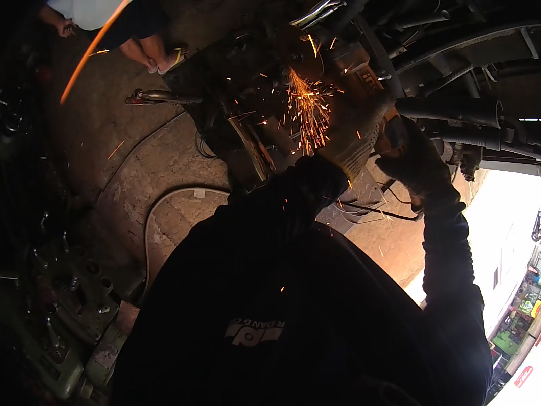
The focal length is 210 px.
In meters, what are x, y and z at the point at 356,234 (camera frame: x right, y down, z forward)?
(0.626, 0.229, 1.426)

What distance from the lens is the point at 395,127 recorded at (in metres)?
0.248

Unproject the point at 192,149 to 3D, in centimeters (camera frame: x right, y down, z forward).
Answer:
(-50.0, -34.0, 122.6)

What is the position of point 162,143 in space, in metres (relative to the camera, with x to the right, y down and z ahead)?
(-0.724, -0.389, 1.207)

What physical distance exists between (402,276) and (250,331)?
2287mm

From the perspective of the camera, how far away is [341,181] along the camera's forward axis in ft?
0.818

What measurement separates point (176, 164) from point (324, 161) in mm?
1211

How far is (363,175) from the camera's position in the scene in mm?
786

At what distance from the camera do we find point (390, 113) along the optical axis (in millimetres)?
243

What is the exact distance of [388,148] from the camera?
26.8 cm

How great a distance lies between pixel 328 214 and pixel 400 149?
55.7 centimetres

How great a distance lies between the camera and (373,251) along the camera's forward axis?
5.004 feet

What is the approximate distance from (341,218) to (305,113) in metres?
0.584

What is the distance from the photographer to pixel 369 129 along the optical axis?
224 mm

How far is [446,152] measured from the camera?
0.453 meters

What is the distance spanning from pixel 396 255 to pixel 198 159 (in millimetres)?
1836

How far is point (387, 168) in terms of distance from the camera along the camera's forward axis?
0.927 ft

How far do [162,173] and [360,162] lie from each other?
4.289 ft
